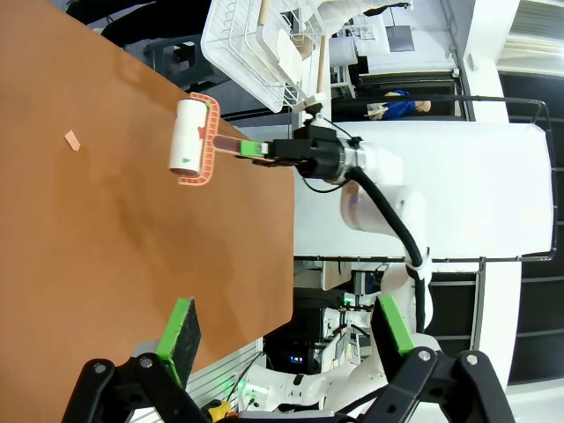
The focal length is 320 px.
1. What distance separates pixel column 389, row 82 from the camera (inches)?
About 123 inches.
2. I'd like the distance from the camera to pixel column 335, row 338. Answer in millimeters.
Approximately 1932 millimeters.
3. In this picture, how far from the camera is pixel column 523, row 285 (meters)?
Roughly 2.64 meters.
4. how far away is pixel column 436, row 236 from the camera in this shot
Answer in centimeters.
Approximately 165 centimeters.
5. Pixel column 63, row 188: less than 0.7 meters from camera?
yes
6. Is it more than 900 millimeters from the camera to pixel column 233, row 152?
no
